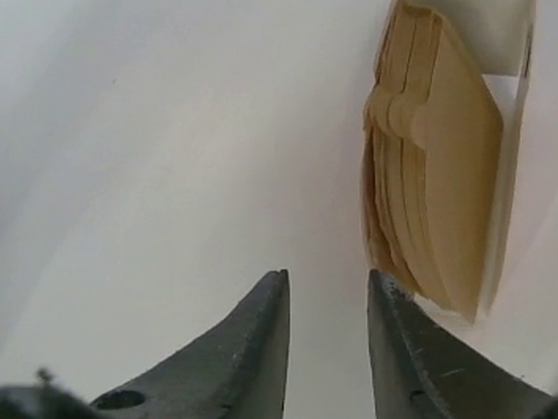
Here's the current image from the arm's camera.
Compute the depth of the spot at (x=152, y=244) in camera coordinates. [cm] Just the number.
36.4
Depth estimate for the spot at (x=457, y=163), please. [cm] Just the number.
28.6
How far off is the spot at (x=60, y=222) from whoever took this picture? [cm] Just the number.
37.9
